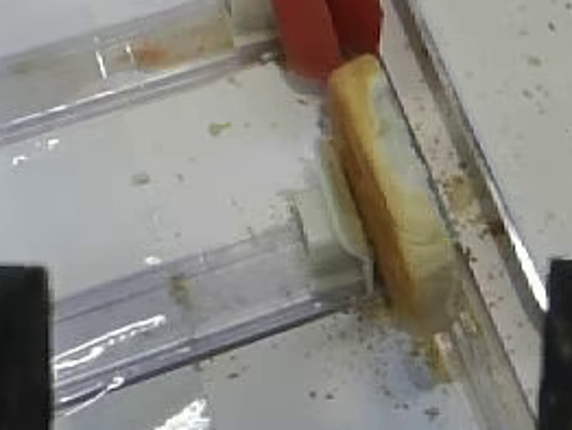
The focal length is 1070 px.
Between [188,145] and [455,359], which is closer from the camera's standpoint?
[455,359]

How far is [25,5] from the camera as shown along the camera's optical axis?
1.394 ft

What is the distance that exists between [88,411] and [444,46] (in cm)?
18.4

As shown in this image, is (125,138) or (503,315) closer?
(503,315)

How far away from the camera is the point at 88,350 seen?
373 millimetres

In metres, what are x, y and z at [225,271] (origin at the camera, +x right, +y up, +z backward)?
(-0.021, -0.020, -0.380)

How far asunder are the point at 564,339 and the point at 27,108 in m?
0.327

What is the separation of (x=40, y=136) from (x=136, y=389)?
104 mm

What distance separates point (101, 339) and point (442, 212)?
0.451ft

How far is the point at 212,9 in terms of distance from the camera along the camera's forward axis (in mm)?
418

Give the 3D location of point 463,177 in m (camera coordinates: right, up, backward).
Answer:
(0.064, 0.013, -0.387)

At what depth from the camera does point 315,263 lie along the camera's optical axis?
34.8cm

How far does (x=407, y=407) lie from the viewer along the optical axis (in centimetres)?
36.0

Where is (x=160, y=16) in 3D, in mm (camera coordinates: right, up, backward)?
(-50, 79, -419)

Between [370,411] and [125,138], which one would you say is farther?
[125,138]

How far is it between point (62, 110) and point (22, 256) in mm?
59

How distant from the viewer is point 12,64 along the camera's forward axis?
0.415 meters

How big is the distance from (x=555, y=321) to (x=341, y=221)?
0.214 metres

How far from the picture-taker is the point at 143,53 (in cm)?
41.3

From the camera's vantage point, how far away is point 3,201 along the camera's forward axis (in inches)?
15.54

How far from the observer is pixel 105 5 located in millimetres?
422
